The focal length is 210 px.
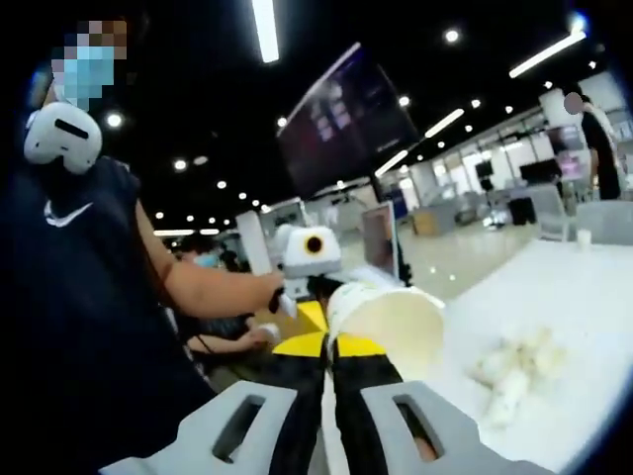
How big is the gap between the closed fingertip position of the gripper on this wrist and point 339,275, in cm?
15.5

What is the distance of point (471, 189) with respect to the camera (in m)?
4.121

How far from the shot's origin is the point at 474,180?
4010 mm

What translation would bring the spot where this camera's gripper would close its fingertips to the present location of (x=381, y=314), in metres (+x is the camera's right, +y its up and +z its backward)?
(0.015, 0.019, 0.031)

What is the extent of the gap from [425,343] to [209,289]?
1.154ft

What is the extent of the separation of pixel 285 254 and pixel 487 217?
17.160 feet

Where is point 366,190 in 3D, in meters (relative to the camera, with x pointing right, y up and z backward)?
(1.070, 1.363, -5.560)

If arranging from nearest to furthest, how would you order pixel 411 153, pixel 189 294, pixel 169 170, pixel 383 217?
pixel 189 294, pixel 383 217, pixel 169 170, pixel 411 153

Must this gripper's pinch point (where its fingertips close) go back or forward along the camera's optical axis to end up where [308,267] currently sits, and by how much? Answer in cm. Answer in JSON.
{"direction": "forward", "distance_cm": 14.5}

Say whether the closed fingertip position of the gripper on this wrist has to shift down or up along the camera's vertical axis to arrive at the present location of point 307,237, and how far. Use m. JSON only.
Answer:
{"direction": "up", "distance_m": 0.059}

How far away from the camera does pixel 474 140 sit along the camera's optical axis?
376.3 cm

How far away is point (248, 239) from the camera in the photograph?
5.872m

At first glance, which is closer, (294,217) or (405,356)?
(405,356)

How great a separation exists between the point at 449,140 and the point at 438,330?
575.2cm

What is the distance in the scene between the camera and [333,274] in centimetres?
28.5

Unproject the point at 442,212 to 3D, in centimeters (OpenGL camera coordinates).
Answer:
(276.6, 67.6, -447.6)

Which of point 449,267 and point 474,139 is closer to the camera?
point 449,267

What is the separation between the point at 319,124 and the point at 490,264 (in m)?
3.115

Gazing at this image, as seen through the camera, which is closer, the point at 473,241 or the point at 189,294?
the point at 189,294

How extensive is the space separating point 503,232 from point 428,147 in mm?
2836

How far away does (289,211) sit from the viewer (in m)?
5.982

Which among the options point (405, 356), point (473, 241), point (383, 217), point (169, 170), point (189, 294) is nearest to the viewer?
point (405, 356)

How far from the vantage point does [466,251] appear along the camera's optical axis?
3.225 metres

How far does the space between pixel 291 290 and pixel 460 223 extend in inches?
215.71

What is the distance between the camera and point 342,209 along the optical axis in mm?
5803

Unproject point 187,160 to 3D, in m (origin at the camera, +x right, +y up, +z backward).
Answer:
(-1.937, 1.104, -2.287)

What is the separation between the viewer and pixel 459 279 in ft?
8.231
